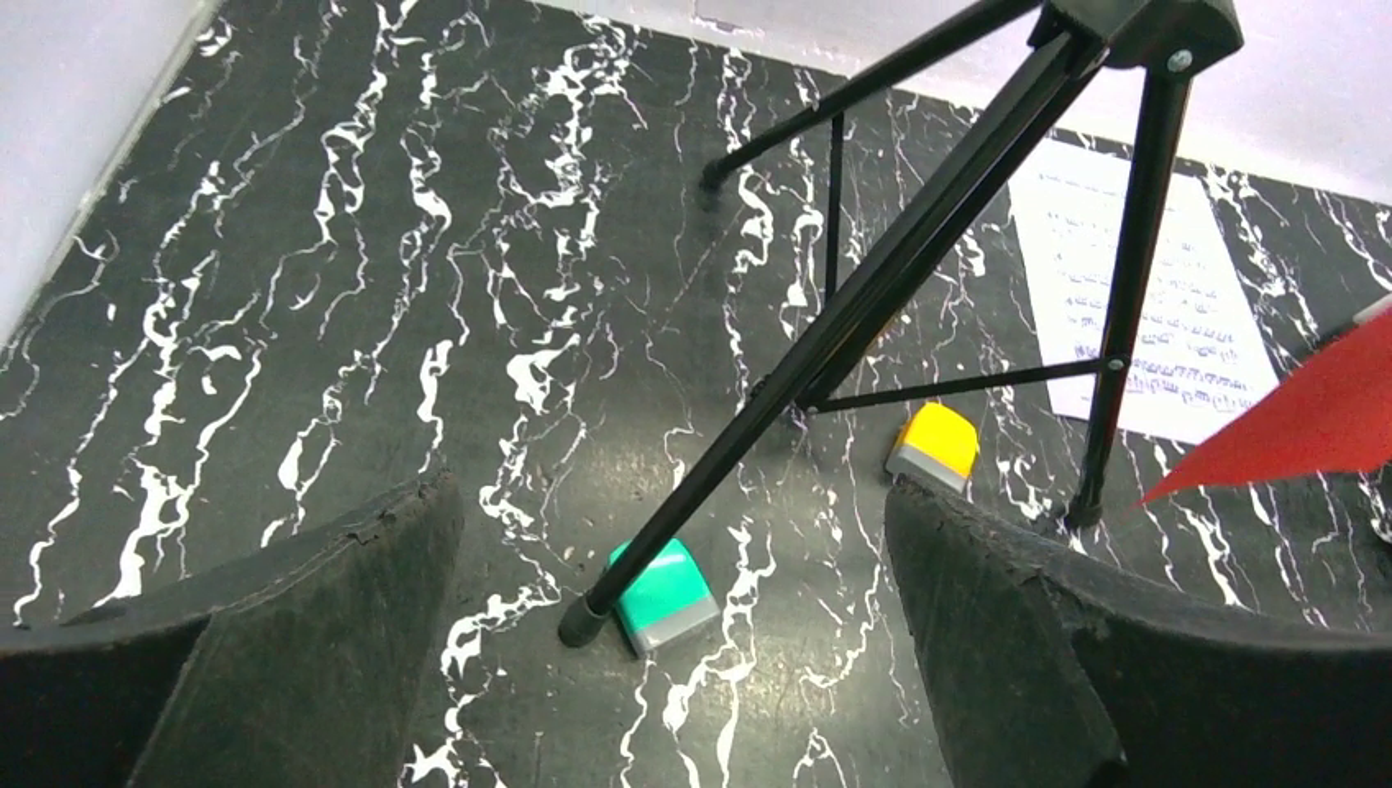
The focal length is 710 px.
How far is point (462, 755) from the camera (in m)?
0.312
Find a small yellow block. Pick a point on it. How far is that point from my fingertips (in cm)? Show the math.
Where the fingertips would meet: pixel (671, 485), depth ≈ 14.9 cm
Small yellow block: pixel (934, 447), depth ≈ 41.8 cm
Forward = object depth - fingertip depth = 41.8 - 14.9 = 26.9 cm
Right of the fingertips ≈ 15.1 cm
Down from the fingertips ≈ 1.0 cm
Straight-line distance = √(forward² + right² + down²) = √(26.9² + 15.1² + 1.0²) = 30.9 cm
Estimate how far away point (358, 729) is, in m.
0.102
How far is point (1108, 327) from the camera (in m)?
0.311
